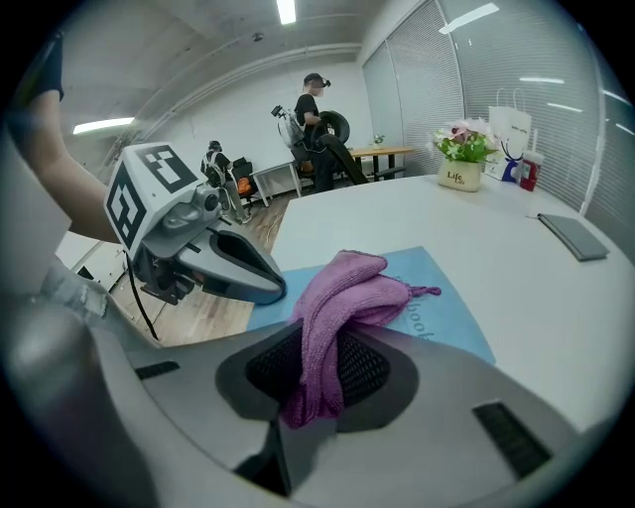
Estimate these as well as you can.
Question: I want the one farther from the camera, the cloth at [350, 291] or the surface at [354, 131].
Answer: the surface at [354, 131]

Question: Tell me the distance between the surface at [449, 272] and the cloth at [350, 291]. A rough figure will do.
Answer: 13 cm

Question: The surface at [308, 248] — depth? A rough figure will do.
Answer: 24 cm

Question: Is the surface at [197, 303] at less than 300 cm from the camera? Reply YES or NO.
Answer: YES

